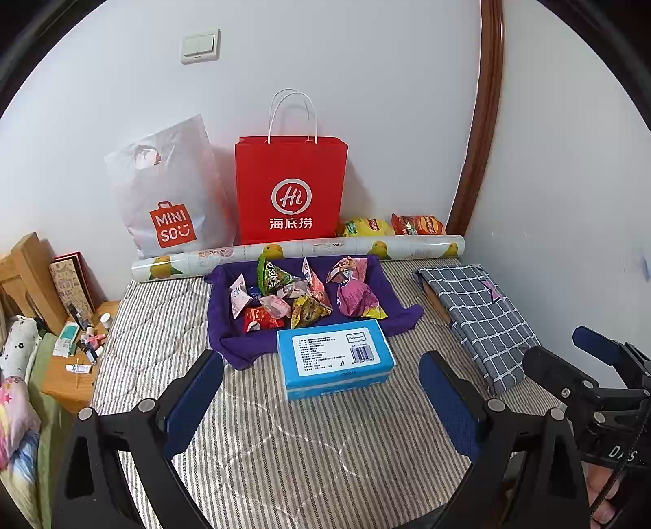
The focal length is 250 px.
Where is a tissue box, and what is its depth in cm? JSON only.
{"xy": [335, 358], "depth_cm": 32.5}
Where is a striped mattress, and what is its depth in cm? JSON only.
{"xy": [284, 448], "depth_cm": 27.2}
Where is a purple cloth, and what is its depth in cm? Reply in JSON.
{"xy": [227, 334], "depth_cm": 36.4}
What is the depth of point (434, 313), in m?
0.493
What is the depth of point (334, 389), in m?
0.334
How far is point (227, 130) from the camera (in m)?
0.467
